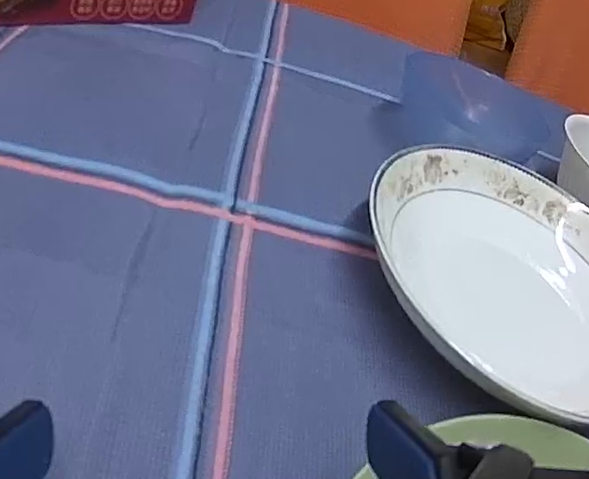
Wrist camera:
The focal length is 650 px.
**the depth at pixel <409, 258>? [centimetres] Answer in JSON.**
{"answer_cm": 28.4}

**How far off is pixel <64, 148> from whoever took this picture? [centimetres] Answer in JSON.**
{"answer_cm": 27.7}

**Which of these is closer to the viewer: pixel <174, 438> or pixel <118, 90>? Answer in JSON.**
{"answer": "pixel <174, 438>"}

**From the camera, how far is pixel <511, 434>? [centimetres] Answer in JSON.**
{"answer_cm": 21.6}

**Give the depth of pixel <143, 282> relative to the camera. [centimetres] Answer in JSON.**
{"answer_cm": 23.5}

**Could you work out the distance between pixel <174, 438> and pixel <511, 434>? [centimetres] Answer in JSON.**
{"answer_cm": 11.9}

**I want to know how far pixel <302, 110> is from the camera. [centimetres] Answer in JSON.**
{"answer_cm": 36.9}

